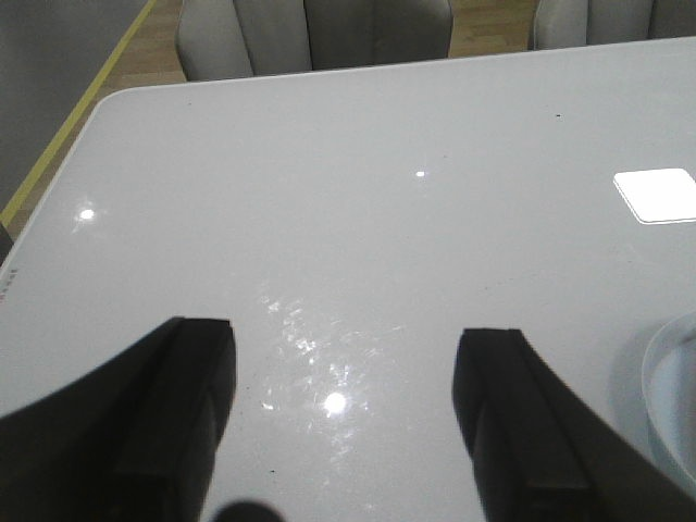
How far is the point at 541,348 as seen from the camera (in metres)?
0.425

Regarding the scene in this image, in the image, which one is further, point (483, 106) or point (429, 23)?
point (429, 23)

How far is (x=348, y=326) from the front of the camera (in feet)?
1.499

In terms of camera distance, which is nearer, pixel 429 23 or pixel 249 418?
pixel 249 418

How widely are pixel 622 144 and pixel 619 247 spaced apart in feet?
0.577

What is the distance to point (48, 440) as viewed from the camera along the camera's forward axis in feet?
0.225

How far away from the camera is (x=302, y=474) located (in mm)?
368

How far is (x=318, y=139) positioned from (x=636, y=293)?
1.302ft

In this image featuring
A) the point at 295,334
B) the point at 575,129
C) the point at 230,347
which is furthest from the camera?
the point at 575,129

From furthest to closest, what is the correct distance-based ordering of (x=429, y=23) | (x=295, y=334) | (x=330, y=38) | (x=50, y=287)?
1. (x=330, y=38)
2. (x=429, y=23)
3. (x=50, y=287)
4. (x=295, y=334)

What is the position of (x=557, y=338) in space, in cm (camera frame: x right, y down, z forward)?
(16.7, 8.2, 43.0)

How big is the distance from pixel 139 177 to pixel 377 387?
1.335 ft

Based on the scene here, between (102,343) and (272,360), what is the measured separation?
154 millimetres

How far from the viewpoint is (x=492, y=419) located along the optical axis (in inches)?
3.41

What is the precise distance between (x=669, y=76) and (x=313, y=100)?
1.567 ft

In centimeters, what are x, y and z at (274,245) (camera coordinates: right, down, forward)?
(-7.5, 0.9, 54.0)

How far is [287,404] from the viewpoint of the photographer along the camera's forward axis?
40.8cm

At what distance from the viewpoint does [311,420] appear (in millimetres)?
396

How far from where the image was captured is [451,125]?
0.672 meters

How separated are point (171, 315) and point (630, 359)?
0.382 m

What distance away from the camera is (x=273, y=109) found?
29.23 inches

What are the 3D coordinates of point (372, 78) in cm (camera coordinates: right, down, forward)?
(3.4, -23.1, 78.2)
